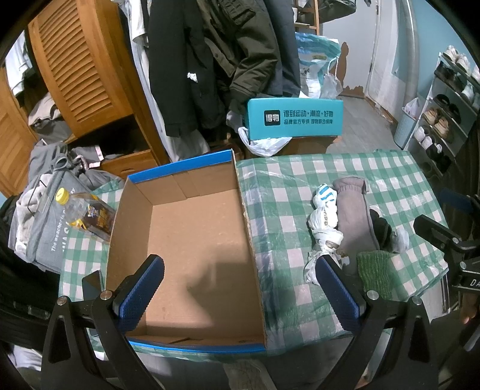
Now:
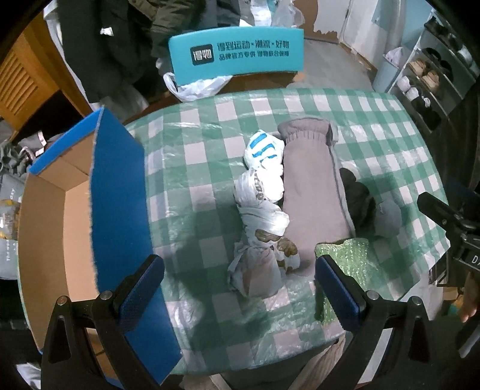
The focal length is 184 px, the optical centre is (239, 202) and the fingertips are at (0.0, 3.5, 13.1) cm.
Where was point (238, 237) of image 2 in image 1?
[311, 249]
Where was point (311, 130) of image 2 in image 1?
[353, 185]
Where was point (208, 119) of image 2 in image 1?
[286, 172]
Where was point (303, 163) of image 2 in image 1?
[349, 205]
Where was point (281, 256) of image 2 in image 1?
[339, 257]
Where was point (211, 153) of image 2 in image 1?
[290, 196]
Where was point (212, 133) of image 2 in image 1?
[290, 182]
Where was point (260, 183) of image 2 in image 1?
[326, 215]
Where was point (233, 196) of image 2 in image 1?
[307, 224]
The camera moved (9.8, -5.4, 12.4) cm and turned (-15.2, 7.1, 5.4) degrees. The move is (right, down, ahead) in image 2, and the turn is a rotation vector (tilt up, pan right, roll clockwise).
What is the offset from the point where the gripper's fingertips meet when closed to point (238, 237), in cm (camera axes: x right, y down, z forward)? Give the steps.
Match in image 1: (311, 249)
Lens distortion: too large to triangulate
Depth ~ 22.4 cm
Right of the camera ~ 0.0 cm
Down from the camera ~ 4.4 cm
Offset = (right, down, depth) - fingertips = (0.0, 4.4, 22.4) - (0.0, 3.5, 13.1) = (0.0, 0.9, 9.3) cm
Between the fingers? no
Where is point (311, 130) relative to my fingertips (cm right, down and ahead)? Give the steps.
Match in image 1: (353, 185)
Lens distortion: too large to triangulate
Depth ~ 21.3 cm
Right of the camera ~ 9.5 cm
Down from the camera ~ -9.3 cm
Offset = (right, down, depth) - fingertips = (9.5, -9.3, 21.3) - (0.0, 3.5, 13.1) = (9.5, -12.8, 8.2) cm
Between the fingers? no
